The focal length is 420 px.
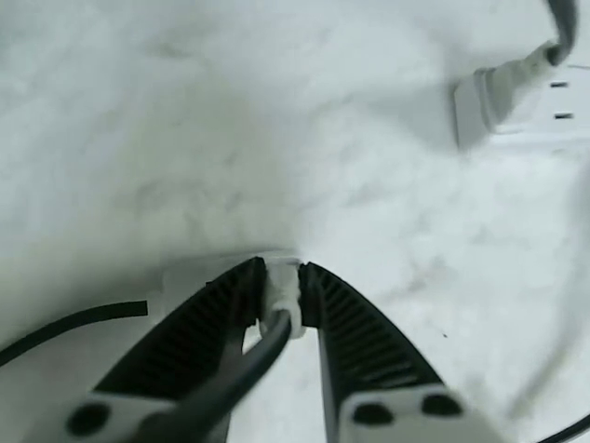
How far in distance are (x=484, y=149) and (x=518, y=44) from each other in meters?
0.049

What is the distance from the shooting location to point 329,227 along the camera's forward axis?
0.549ft

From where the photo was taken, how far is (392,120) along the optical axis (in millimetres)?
172

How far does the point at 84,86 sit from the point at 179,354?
127mm

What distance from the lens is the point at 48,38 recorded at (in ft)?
0.558

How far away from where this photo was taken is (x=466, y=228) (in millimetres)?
170

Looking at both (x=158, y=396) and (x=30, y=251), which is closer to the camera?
(x=158, y=396)

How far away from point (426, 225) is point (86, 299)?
0.443 feet

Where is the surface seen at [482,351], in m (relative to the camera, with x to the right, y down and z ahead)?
(0.073, 0.050, 0.166)

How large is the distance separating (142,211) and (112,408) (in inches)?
3.95

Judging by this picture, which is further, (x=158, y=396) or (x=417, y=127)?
(x=417, y=127)

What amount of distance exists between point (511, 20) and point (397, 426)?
0.566 feet

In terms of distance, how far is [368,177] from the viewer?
17.0 centimetres

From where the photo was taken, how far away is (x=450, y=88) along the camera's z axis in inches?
6.83

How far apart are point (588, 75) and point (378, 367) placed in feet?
0.508

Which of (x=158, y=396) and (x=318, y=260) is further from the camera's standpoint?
(x=318, y=260)

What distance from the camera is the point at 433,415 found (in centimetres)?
7.7

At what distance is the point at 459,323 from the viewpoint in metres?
0.167

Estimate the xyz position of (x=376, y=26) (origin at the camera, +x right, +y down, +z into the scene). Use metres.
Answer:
(0.034, -0.080, 0.174)

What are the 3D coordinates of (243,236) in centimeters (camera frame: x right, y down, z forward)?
(-2.0, 0.6, 16.6)

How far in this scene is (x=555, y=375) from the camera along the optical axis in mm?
167
